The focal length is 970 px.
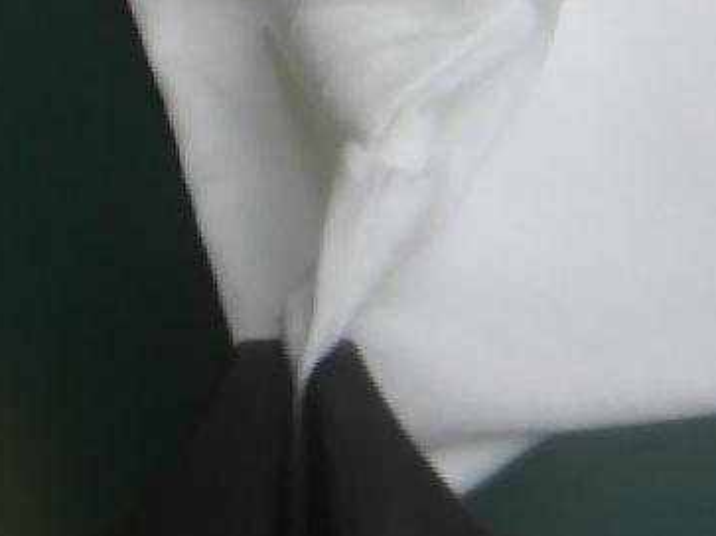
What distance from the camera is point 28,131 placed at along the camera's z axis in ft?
0.70

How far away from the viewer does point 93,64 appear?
21.4 cm

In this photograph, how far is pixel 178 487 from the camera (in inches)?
3.37

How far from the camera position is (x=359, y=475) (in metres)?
0.09

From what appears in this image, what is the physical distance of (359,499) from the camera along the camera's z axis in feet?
0.28

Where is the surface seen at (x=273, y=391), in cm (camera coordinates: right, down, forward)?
(-0.9, 1.3, 10.3)

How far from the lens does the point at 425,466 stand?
0.298ft

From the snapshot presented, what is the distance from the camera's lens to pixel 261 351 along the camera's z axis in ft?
0.37

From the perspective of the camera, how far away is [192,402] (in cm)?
21.0

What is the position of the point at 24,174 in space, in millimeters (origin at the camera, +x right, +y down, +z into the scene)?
(-74, -21, 212)

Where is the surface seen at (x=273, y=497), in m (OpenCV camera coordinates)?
(-0.007, 0.020, 0.087)

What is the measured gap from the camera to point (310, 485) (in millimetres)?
104
